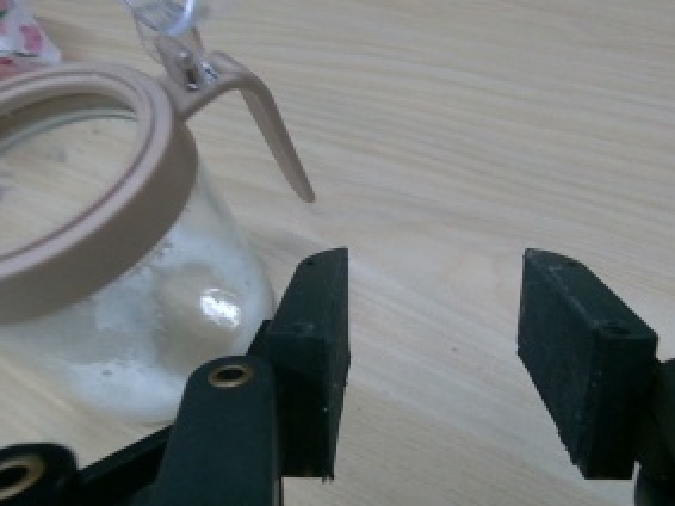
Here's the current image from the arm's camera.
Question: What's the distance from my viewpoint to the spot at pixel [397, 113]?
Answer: 0.264 m.

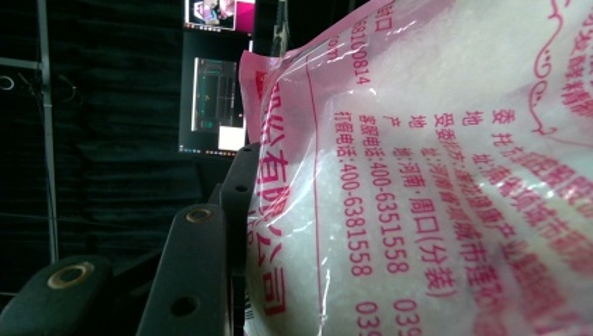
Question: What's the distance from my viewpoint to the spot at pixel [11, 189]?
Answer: 2.016 m.

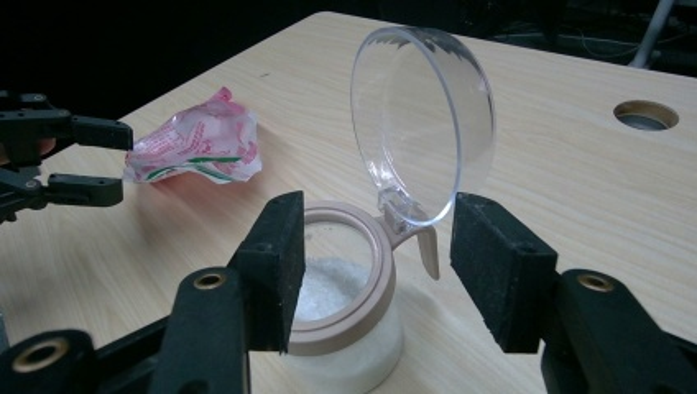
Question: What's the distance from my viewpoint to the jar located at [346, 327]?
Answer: 0.149 m.

